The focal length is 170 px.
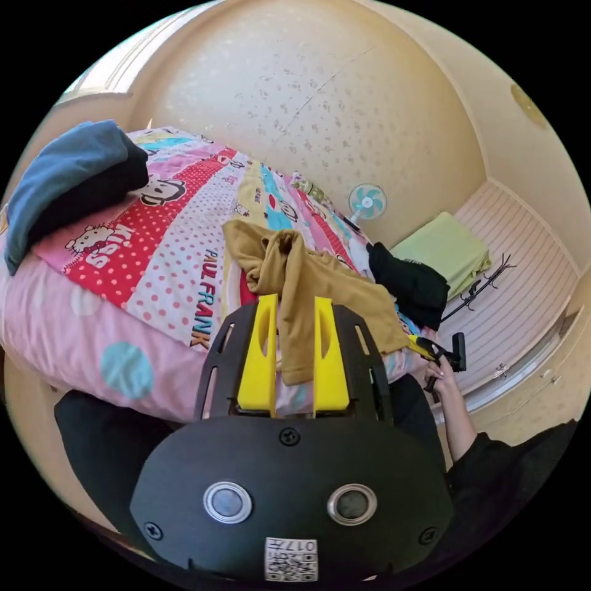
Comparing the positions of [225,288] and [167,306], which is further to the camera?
[225,288]

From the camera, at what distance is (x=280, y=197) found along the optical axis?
0.88m

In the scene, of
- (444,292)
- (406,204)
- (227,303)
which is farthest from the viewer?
(406,204)

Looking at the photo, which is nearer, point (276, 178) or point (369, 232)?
point (276, 178)

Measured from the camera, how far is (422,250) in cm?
197.5

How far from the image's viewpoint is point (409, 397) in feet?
1.61

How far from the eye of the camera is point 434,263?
1.82 meters

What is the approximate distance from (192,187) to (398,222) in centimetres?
238.7

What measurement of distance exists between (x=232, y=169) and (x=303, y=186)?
814mm

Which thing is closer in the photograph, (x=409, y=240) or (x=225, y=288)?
(x=225, y=288)

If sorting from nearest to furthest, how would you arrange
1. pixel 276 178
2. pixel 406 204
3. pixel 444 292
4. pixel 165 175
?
pixel 165 175
pixel 444 292
pixel 276 178
pixel 406 204

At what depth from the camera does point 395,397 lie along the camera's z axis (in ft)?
1.67

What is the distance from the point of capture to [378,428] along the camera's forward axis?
0.153 ft

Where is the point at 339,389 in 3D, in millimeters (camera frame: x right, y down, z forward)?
(17, 38, 67)

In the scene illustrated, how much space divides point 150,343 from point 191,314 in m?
0.07

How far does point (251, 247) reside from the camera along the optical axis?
0.36 m

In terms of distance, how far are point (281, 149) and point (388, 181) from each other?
1.22 meters

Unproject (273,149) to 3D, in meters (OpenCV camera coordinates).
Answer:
(-0.233, -1.402, 1.224)

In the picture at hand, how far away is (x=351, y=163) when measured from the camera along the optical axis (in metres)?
1.39

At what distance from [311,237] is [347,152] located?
1.36 meters

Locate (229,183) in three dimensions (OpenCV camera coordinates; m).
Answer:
(-0.301, -0.512, 0.613)

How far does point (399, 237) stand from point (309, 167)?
1598 mm

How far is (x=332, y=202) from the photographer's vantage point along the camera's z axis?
65.83 inches
